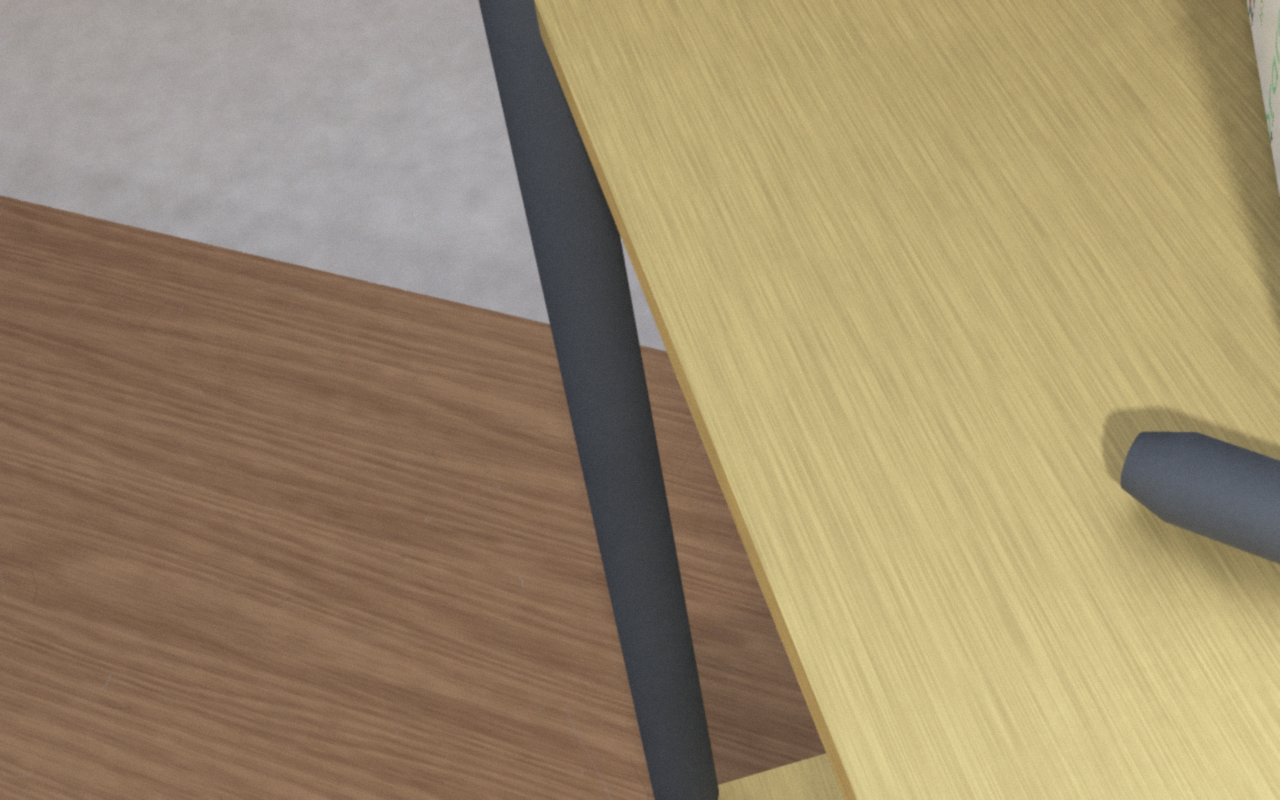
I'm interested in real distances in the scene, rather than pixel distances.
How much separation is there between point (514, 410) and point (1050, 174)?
2.826ft

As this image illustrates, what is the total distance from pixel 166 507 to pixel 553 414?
0.778 ft

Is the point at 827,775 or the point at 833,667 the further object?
the point at 827,775

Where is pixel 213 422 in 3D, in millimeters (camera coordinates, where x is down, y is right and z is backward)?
(14, -265, -1202)

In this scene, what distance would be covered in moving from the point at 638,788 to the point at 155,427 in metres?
0.42

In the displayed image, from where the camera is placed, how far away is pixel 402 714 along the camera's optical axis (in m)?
1.02

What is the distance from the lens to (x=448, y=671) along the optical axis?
104.0cm

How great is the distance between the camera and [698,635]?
1.03 meters

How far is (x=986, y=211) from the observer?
32.3 cm

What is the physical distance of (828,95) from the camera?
351 millimetres

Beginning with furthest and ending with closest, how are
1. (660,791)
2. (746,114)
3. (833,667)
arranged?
(660,791), (746,114), (833,667)

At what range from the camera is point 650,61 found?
366mm

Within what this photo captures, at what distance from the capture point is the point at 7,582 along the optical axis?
3.702 feet

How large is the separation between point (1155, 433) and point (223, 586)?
89.7 cm

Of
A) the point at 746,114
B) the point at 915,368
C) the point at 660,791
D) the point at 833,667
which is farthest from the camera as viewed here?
the point at 660,791

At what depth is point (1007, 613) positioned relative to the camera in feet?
0.86

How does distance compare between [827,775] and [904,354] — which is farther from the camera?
[827,775]

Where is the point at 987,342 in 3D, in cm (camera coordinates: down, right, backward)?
(-0.9, 5.4, -30.1)

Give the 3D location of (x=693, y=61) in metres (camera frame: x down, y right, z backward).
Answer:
(-0.064, 0.010, -0.364)

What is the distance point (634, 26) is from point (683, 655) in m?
0.22

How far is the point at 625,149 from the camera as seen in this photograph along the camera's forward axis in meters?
0.35

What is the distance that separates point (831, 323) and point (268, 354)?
97.1 centimetres

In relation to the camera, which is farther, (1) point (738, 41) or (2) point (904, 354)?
(1) point (738, 41)
